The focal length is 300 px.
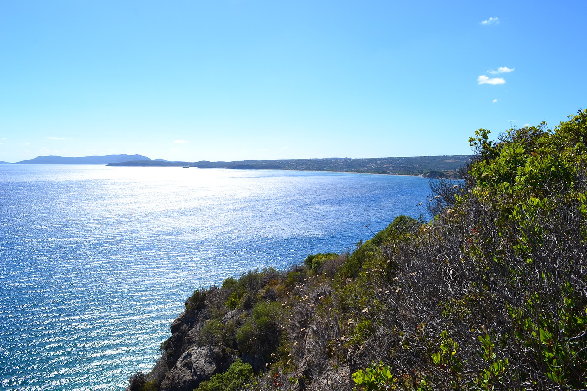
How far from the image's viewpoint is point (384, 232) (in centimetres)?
2230

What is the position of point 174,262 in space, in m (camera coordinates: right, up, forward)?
(-13.43, -7.55, 34.03)

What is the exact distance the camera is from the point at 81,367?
58.1 ft

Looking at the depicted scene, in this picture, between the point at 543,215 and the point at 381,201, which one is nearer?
the point at 543,215

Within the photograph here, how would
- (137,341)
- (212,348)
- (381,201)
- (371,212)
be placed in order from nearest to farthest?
(212,348), (137,341), (371,212), (381,201)

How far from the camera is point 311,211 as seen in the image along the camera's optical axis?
62.2 meters

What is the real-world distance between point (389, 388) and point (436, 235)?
3964 millimetres

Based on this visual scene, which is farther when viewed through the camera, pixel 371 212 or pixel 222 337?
pixel 371 212

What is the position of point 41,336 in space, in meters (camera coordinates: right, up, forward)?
(-16.72, -9.37, 20.02)

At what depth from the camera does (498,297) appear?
3736 millimetres

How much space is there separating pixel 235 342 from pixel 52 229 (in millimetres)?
45169

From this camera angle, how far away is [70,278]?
28609 millimetres

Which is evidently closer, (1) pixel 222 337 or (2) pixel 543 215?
(2) pixel 543 215

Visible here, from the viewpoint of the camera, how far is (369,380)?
3.46 meters

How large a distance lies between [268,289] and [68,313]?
52.3ft

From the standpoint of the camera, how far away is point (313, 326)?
947cm

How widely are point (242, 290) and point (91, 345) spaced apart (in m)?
10.1

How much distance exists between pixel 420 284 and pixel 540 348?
235cm

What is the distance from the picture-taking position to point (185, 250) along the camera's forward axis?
3781 centimetres

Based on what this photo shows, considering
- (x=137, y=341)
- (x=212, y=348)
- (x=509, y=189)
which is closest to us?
(x=509, y=189)

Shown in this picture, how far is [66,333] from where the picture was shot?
67.6ft

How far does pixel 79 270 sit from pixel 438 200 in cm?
3437

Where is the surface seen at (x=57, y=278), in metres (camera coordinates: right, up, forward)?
(-22.43, -7.85, 28.67)
